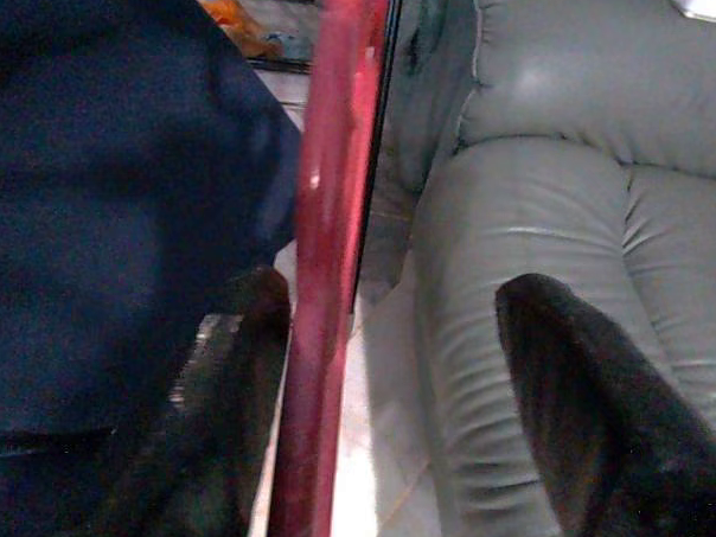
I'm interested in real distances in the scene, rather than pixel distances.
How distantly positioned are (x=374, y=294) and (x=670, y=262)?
0.484 metres

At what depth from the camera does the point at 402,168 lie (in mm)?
866

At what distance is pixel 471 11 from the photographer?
54.0cm

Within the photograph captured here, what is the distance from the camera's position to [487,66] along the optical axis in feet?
1.629

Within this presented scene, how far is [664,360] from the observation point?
0.443 meters

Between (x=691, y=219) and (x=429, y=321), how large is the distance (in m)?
0.328

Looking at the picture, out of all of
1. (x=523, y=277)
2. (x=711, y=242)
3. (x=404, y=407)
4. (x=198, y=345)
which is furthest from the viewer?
(x=404, y=407)

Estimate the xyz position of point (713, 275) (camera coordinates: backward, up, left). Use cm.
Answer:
(-50.5, -0.7, -37.5)

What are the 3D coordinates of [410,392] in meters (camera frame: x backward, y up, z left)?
(-0.799, -0.206, -0.087)

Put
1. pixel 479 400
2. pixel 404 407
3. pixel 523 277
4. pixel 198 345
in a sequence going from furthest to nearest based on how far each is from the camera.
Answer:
pixel 404 407 > pixel 479 400 > pixel 523 277 > pixel 198 345

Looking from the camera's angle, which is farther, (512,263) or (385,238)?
(385,238)

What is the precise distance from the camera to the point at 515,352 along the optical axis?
0.310ft

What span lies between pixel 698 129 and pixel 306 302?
61.4cm

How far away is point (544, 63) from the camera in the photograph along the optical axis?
489 mm

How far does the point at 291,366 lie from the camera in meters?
0.080

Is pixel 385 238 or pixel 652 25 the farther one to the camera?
pixel 385 238

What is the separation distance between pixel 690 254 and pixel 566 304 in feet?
1.774

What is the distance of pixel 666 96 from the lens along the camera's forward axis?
50.9cm

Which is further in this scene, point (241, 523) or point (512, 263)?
point (512, 263)

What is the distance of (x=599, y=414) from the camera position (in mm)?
65

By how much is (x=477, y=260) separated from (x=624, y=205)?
20.4 cm

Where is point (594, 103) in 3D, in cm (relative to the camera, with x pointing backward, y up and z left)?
(-50.4, 17.5, -25.1)

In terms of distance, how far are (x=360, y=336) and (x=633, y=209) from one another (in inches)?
18.37
